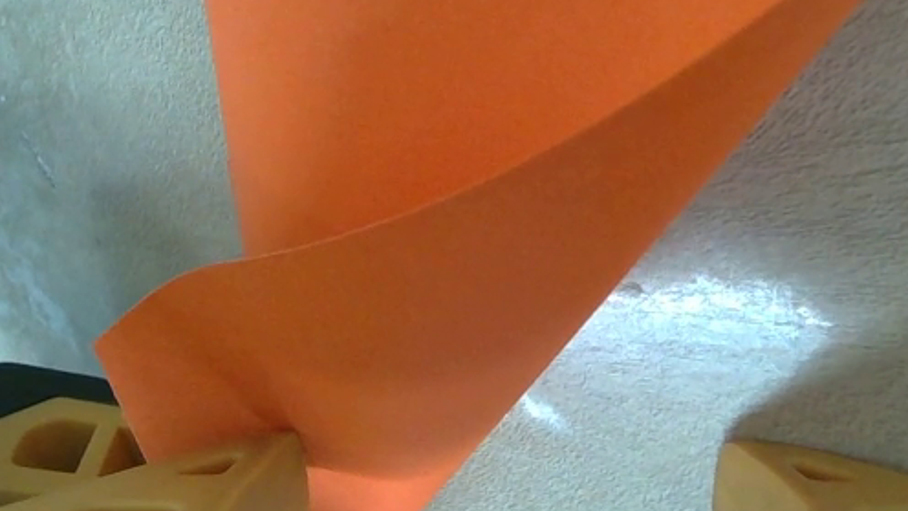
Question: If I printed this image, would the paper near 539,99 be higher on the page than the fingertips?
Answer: Yes

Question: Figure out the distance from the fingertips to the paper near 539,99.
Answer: Roughly 4.8 cm

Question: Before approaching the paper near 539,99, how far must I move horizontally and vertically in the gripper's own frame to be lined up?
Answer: 0.2 cm to the right / 4.8 cm up

